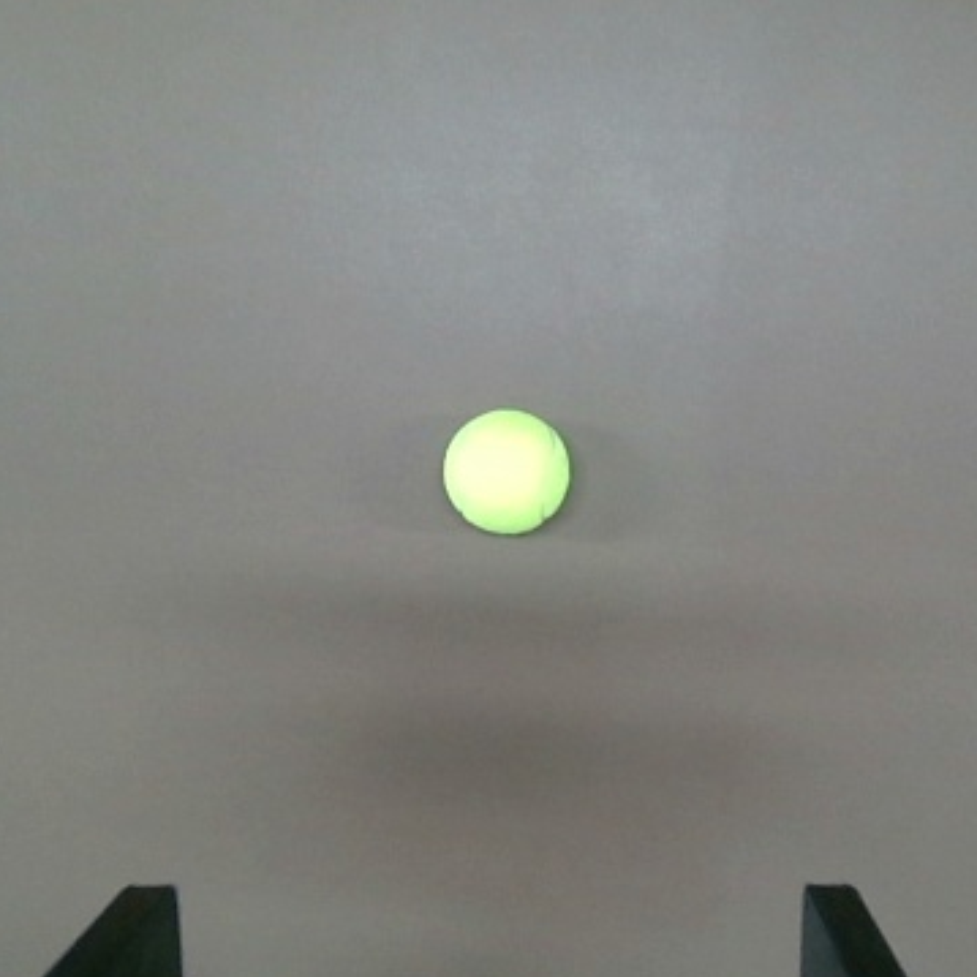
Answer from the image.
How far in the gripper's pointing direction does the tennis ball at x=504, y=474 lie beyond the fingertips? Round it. 38cm.
